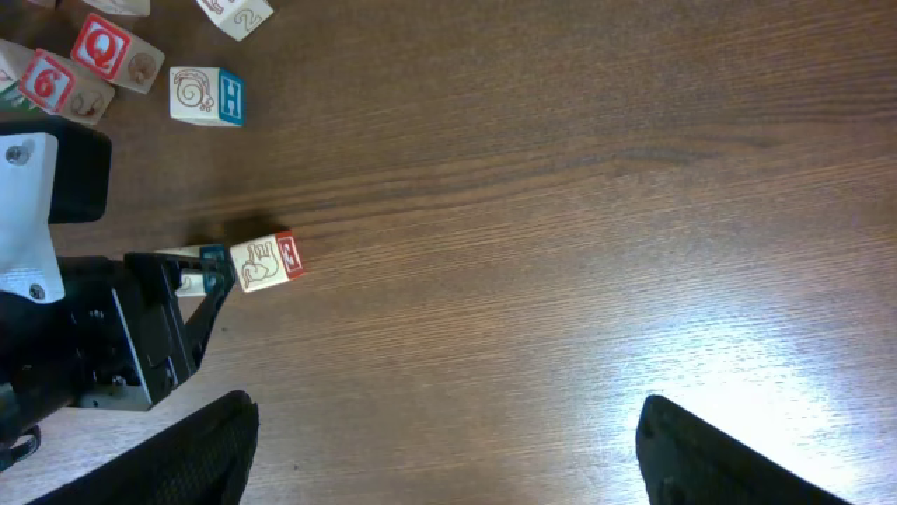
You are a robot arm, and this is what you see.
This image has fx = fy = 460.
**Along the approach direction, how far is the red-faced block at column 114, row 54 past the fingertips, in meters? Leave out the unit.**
0.226

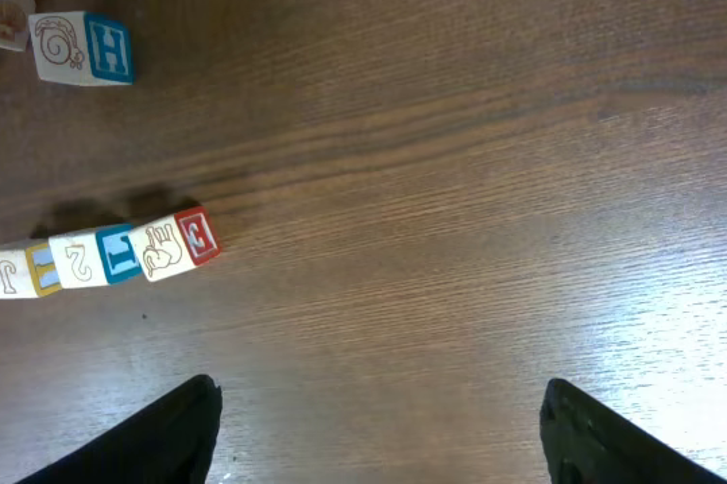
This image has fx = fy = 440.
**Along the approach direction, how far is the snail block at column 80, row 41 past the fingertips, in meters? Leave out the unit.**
0.157

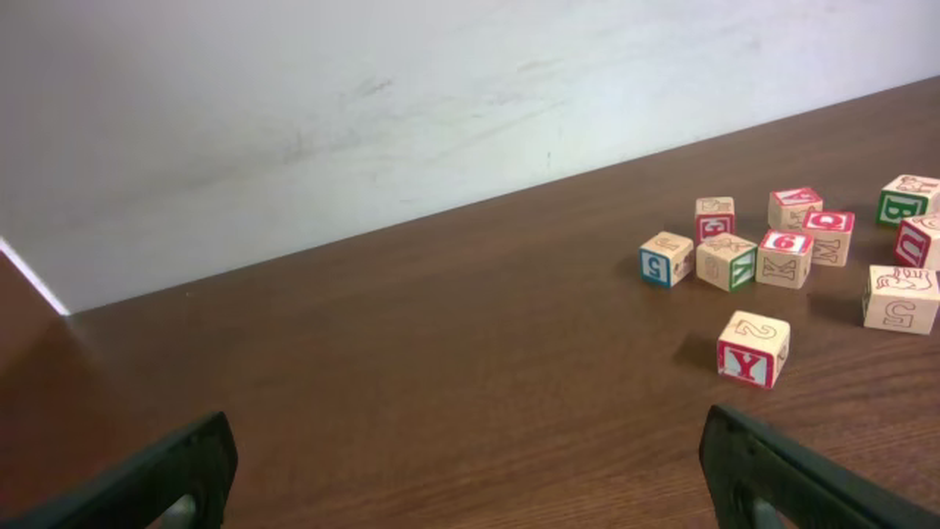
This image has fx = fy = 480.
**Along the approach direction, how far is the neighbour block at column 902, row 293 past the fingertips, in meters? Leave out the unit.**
0.176

